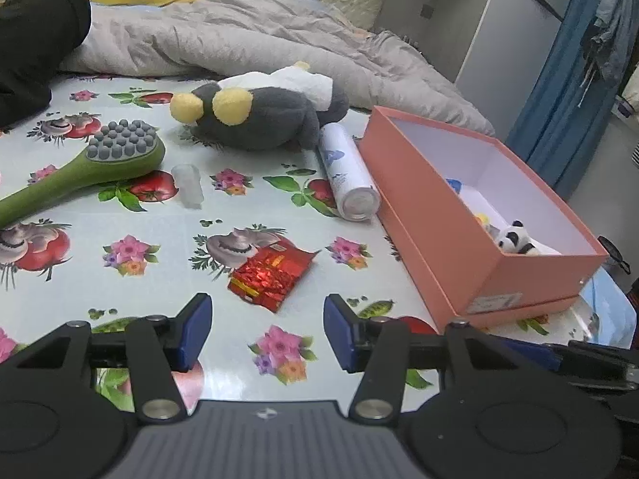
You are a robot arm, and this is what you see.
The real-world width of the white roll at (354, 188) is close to 5.7 cm.
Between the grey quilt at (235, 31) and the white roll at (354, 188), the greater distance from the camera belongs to the grey quilt.
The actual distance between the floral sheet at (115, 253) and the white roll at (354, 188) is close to 30.0 cm.
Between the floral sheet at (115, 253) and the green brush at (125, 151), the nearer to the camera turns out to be the floral sheet.
